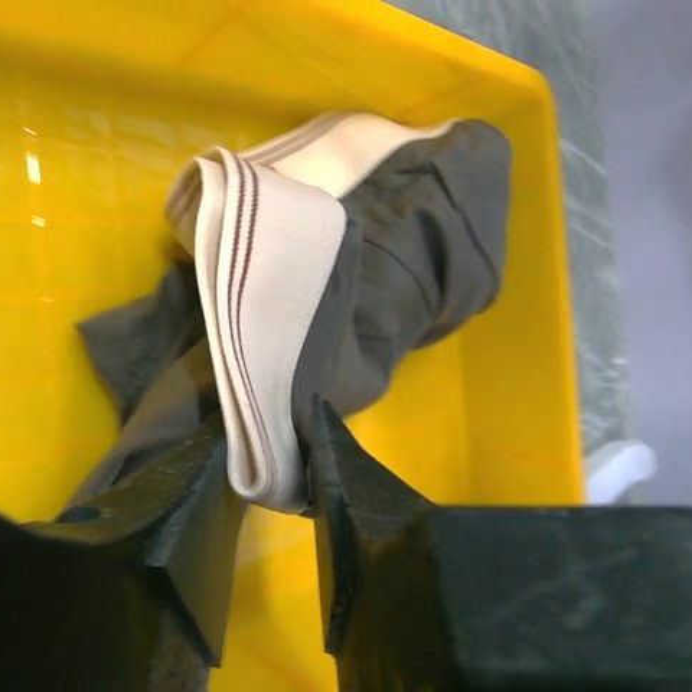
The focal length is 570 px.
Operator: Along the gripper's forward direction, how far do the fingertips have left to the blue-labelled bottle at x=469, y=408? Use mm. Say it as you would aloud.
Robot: Not in frame
Operator: Which way should the end effector shift to line up with the grey fabric at x=401, y=274, left or right?
Robot: Right
